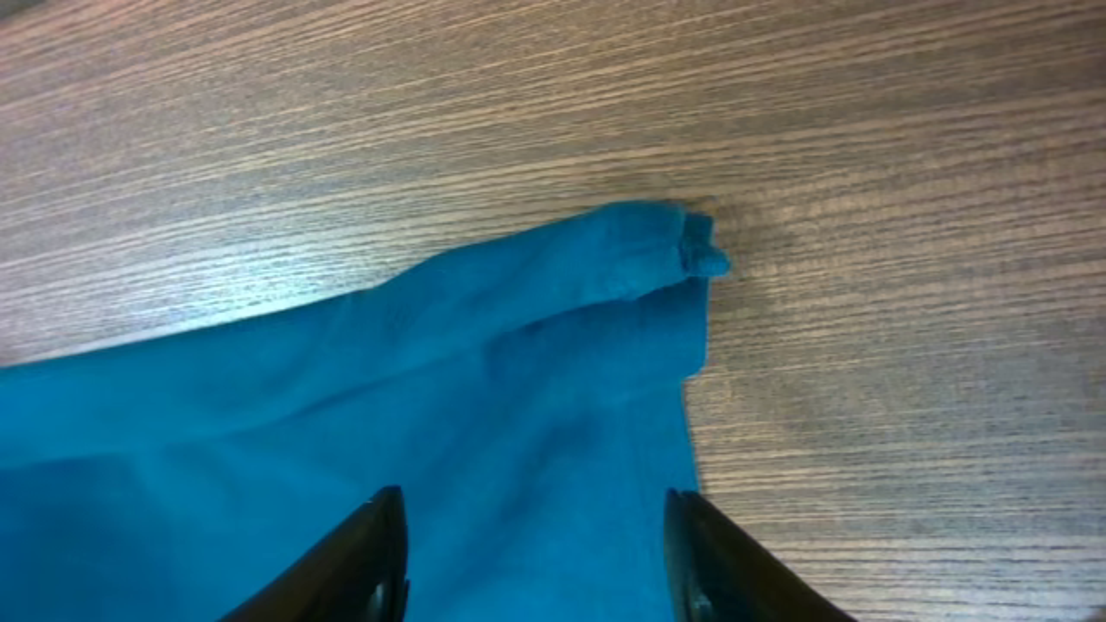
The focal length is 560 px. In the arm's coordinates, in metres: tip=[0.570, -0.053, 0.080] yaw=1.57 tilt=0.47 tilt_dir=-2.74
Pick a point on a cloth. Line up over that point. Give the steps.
Cloth: at (470, 382)
Spot straight below the gripper: (599, 421)
Error right in the image ≈ -0.042 m
Error up in the image ≈ 0.010 m
Image right, in the arm's axes = (cos(yaw), sin(yaw)) = (cos(1.57), sin(1.57)) = (0.001, 1.000)
Image up, in the arm's axes = (-sin(yaw), cos(yaw)) = (-1.000, 0.001)
Move = error right × image right + error up × image up = -0.042 × (0.001, 1.000) + 0.010 × (-1.000, 0.001) = (-0.010, -0.042) m
Goal = tip + move = (0.570, -0.053) + (-0.010, -0.042) = (0.560, -0.095) m
Length of the move = √((-0.010)² + (-0.042)²) = 0.043 m
Lined up before the move (within 0.02 m)? 0.043 ≥ 0.02, so no
